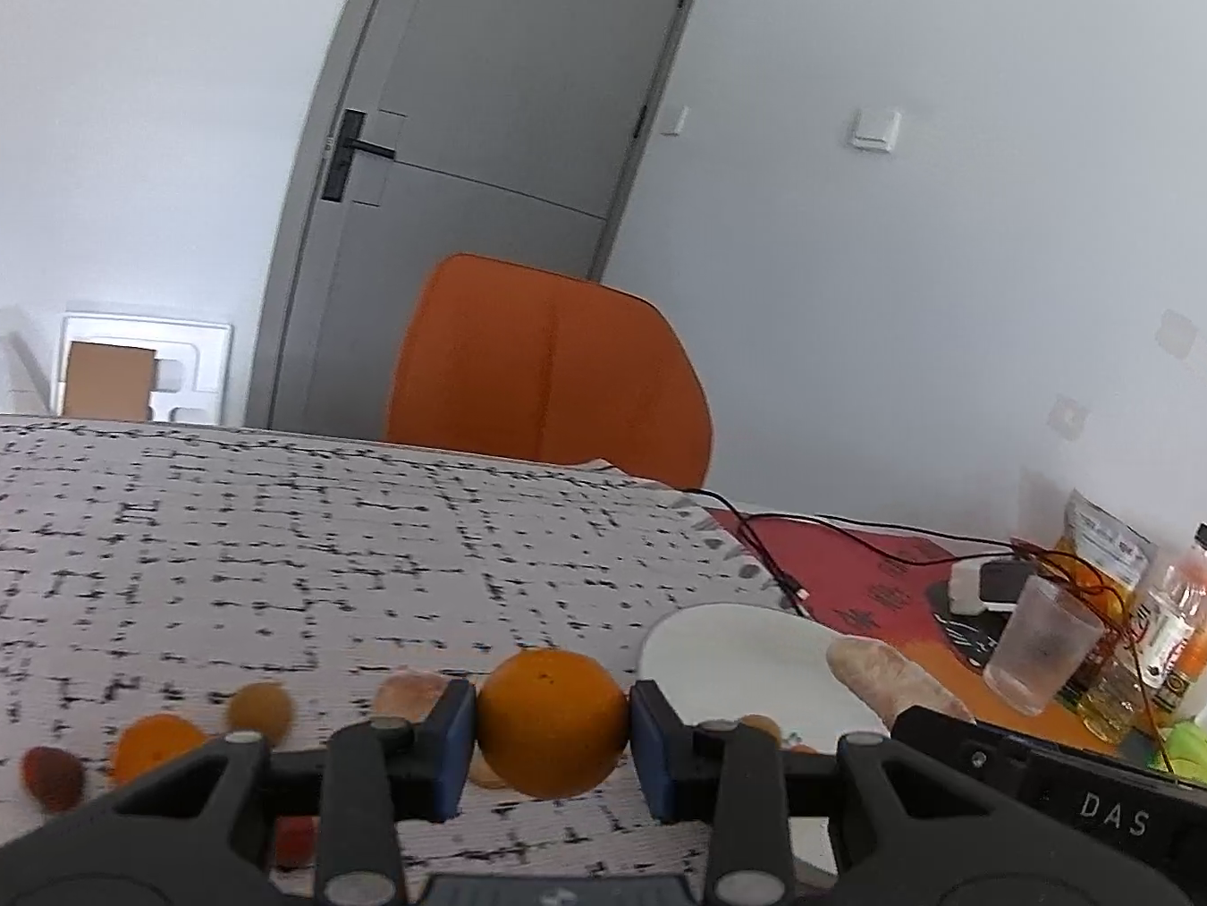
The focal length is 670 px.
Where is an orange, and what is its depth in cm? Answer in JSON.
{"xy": [550, 708], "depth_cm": 13.3}
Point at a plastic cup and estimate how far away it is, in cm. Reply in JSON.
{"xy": [1051, 628], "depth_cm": 43.6}
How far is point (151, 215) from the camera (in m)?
1.238
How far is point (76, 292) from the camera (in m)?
1.239
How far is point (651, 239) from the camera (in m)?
1.575
